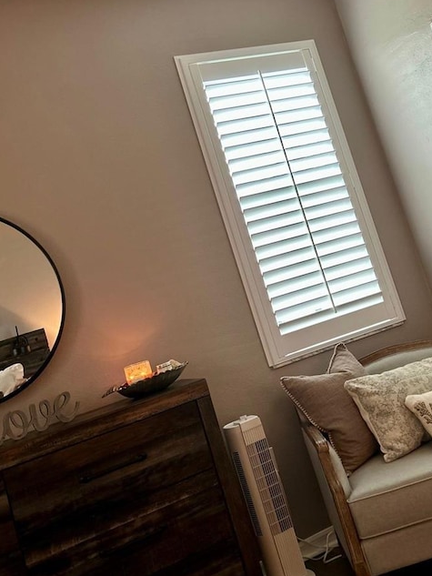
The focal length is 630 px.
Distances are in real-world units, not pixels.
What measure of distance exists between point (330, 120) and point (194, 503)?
84.0 inches

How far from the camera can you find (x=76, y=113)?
10.2 feet

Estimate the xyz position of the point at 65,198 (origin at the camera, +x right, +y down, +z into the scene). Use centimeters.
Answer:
(-72, -43, 304)

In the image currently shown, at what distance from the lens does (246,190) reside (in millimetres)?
3263

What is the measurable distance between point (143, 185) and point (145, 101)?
45 centimetres

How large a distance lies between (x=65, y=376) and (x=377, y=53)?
232cm

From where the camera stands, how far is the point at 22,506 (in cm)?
231

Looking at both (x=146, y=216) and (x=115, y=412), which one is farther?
(x=146, y=216)

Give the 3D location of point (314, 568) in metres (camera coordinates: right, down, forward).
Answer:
(0.45, 1.27, 2.90)

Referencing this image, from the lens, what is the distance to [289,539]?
108 inches

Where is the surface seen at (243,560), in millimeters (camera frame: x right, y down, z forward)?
(108, 1063, 2508)

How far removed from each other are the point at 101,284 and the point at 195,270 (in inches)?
18.3

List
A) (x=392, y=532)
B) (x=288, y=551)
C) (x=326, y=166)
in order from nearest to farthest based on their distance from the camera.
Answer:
1. (x=392, y=532)
2. (x=288, y=551)
3. (x=326, y=166)

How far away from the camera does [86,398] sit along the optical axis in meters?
2.93

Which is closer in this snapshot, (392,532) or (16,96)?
(392,532)

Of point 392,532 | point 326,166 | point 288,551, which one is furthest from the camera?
point 326,166

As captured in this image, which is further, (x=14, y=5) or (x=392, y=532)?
(x=14, y=5)

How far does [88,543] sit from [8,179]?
164 cm

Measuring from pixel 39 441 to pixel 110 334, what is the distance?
0.76 metres

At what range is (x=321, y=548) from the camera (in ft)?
10.0

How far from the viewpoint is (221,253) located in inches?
126

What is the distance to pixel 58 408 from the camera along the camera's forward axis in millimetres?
2510

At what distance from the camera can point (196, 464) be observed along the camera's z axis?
252 cm
